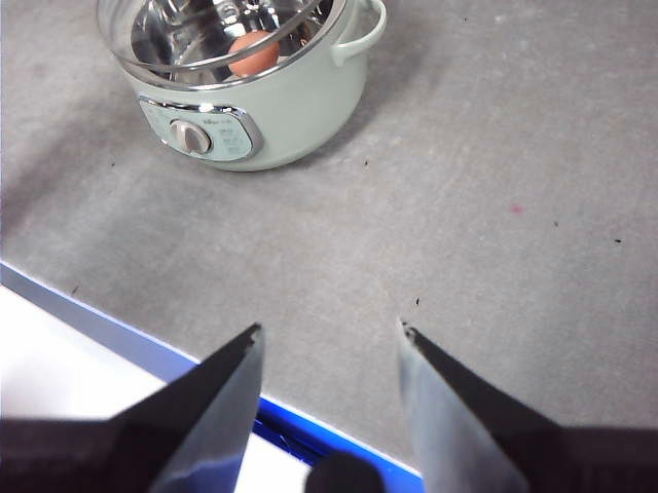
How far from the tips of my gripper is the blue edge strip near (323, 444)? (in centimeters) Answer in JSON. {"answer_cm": 29.4}
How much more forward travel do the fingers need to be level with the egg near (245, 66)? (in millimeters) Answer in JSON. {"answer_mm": 362}
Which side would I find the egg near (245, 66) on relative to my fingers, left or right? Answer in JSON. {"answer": "left"}
